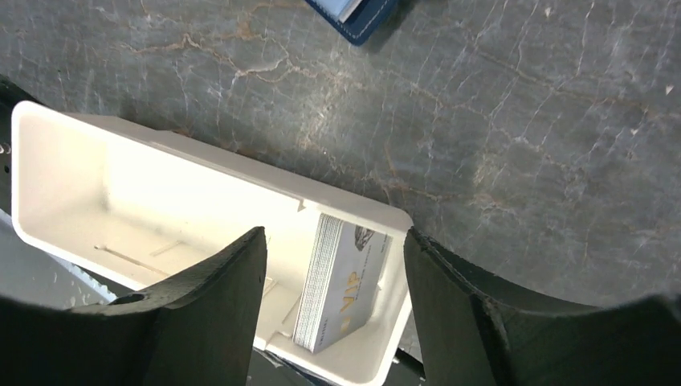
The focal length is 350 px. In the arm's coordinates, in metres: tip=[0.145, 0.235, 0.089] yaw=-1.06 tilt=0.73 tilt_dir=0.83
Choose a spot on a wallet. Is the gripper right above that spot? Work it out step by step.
Wallet: pixel (353, 34)
Where the gripper would land: (351, 215)
Offset right in the image: about -0.008 m
Offset up in the image: about 0.094 m
Image right, in the arm's axes = (cos(yaw), sin(yaw)) = (cos(-1.06), sin(-1.06)) = (0.489, -0.872)
Image up, in the arm's axes = (-sin(yaw), cos(yaw)) = (0.872, 0.489)
Move = offset right * image right + offset up * image up = -0.008 * (0.489, -0.872) + 0.094 * (0.872, 0.489) = (0.078, 0.053) m
Target = tip + move = (0.145, 0.235) + (0.078, 0.053) = (0.223, 0.288) m
Distance to move = sqrt(0.078^2 + 0.053^2) = 0.094 m
Lined up (within 0.02 m)? 0.094 >= 0.02, so no
